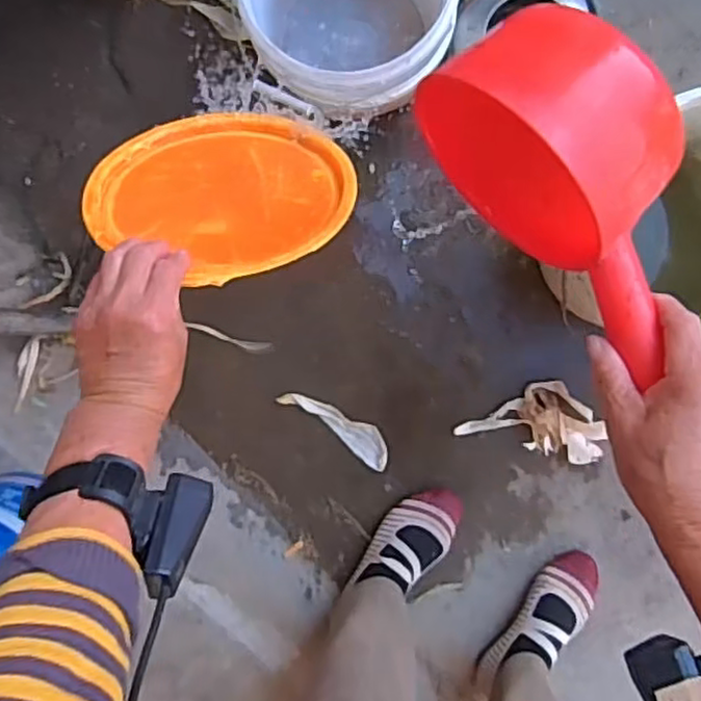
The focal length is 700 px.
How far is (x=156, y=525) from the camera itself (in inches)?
18.69

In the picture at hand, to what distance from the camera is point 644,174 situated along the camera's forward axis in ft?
1.337

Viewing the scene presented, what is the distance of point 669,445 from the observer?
401 mm

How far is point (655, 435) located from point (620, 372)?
4.8 centimetres

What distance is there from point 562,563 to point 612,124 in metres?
0.882

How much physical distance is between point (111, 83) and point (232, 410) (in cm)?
55.8

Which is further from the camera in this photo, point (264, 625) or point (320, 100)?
point (264, 625)

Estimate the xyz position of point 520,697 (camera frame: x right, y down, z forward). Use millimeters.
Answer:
(217, 421, 963)

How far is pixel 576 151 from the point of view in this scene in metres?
0.379

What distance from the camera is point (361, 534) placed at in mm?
1129

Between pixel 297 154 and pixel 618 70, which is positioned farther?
pixel 297 154

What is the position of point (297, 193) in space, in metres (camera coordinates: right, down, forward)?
(-0.048, -0.148, 0.634)

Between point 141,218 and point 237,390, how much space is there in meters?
0.534

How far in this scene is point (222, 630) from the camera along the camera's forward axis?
1100 mm

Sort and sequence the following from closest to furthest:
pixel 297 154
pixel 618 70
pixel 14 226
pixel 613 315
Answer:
pixel 618 70, pixel 613 315, pixel 297 154, pixel 14 226

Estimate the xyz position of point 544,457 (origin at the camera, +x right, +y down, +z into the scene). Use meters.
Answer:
(0.301, 0.153, 1.110)

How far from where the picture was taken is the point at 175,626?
3.554 feet

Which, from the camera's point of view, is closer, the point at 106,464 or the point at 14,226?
the point at 106,464

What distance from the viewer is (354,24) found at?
0.987m

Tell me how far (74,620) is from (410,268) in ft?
2.504

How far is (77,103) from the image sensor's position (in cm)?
111.0

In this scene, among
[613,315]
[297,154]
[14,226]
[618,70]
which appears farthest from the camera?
[14,226]

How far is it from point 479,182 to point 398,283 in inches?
21.18
